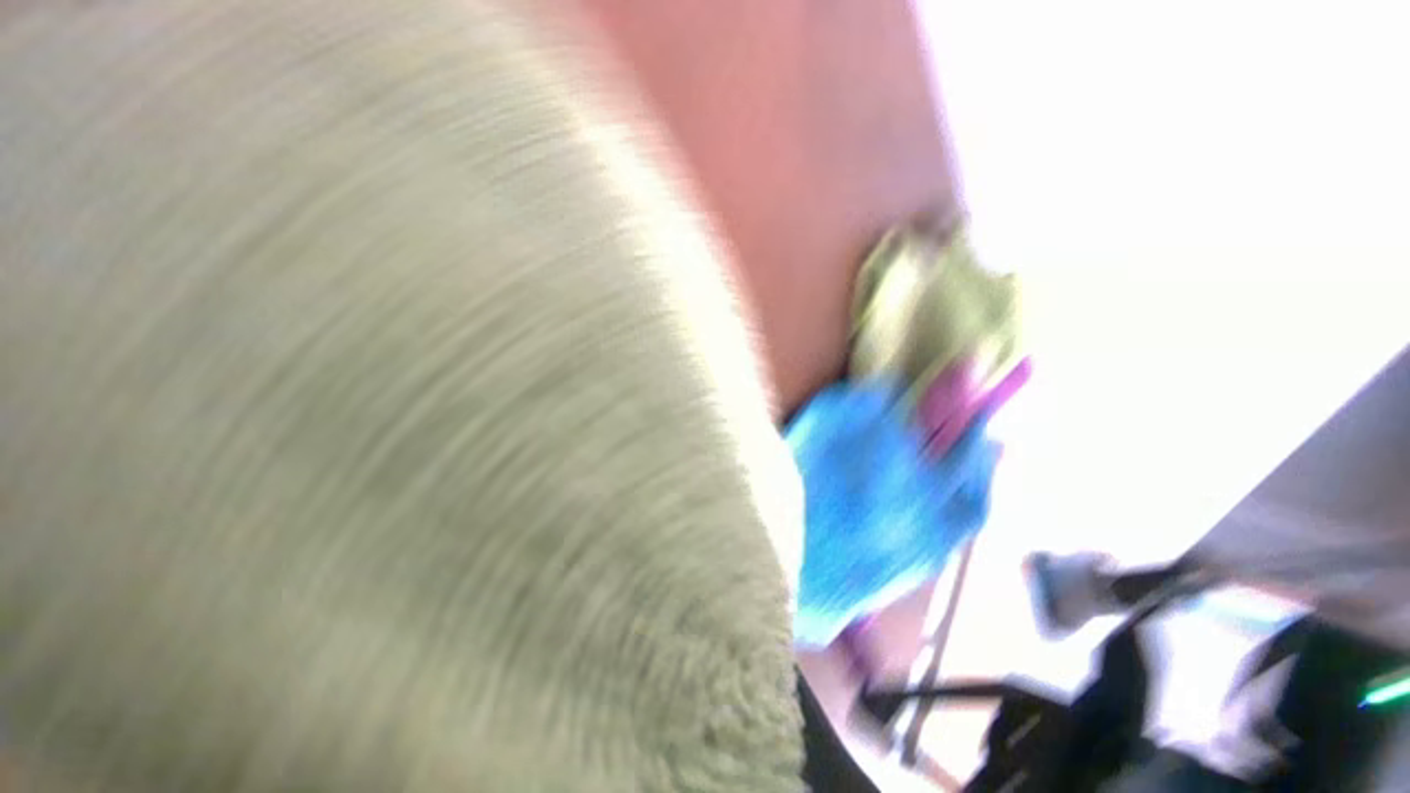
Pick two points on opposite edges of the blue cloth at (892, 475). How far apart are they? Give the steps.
Actual size: about 15.4 cm
Endpoints: (888, 381), (898, 598)
Size in pixels = sqrt((898 - 888)^2 + (598 - 381)^2) = 217 px
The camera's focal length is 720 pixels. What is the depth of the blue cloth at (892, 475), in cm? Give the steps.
Distance = focal length * actual size / size in pixels = 720 * 15.4 / 217 = 51.1 cm
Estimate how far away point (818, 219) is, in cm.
38.5
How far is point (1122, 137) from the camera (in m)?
0.517
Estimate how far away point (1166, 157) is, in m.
0.521
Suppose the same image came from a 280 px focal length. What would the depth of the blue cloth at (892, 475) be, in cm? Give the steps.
Distance = focal length * actual size / size in pixels = 280 * 15.4 / 217 = 19.9 cm
